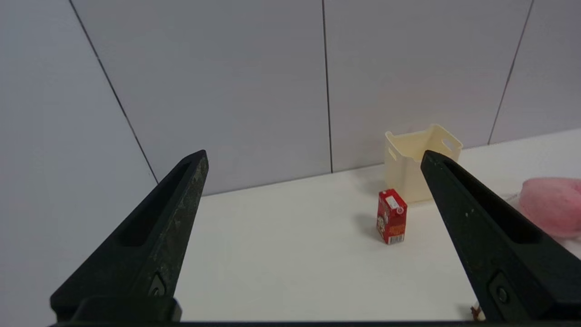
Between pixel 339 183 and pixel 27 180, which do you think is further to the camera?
pixel 339 183

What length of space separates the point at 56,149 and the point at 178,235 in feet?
1.298

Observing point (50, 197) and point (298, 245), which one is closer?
point (50, 197)

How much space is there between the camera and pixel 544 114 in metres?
0.700

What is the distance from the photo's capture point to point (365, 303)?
436 mm

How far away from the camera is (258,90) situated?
572 millimetres

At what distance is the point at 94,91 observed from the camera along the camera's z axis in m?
0.476

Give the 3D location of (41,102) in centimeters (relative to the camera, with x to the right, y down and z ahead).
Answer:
(-31.1, -7.8, 36.1)

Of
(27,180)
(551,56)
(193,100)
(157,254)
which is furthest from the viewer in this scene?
(551,56)

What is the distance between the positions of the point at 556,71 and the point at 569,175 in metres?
0.228

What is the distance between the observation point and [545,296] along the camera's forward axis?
0.208ft

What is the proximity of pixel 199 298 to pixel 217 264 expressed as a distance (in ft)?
0.219

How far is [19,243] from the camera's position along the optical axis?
1.002 ft

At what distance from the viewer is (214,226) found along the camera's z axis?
0.612 meters

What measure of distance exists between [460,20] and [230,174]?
22.05 inches

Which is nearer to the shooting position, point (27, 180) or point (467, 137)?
point (27, 180)

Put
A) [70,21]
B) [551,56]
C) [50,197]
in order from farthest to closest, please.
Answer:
[551,56] > [70,21] > [50,197]

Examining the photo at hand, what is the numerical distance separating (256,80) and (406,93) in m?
0.317

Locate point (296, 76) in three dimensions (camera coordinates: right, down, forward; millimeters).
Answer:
(12, -172, 566)

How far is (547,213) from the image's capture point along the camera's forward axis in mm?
464

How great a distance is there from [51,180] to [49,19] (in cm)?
22.6

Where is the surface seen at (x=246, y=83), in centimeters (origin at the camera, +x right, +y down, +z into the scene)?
(-8.3, -15.7, 56.1)

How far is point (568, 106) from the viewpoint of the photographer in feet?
2.282
